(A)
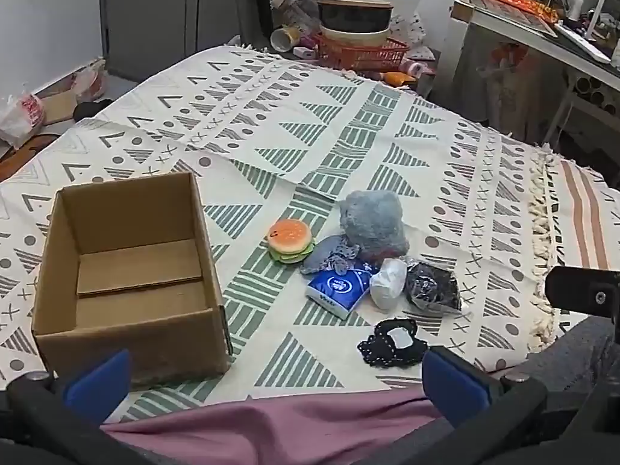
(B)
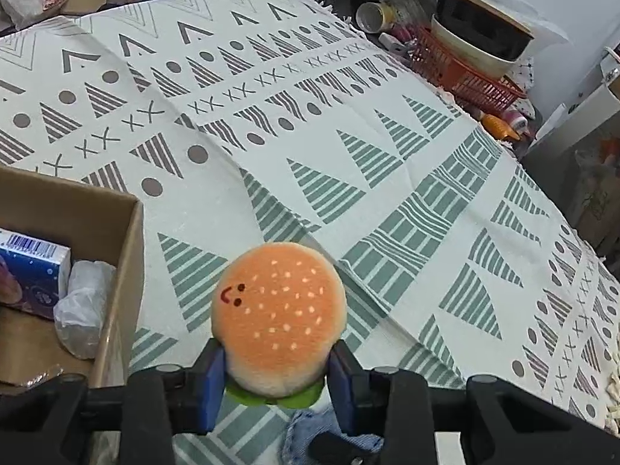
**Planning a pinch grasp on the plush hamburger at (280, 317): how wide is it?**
The estimated width of the plush hamburger at (280, 317) is 1.6 inches.

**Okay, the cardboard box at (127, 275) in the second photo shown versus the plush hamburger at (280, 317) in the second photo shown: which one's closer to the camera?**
When the cardboard box at (127, 275) in the second photo shown and the plush hamburger at (280, 317) in the second photo shown are compared by distance to the camera, the closer is the plush hamburger.

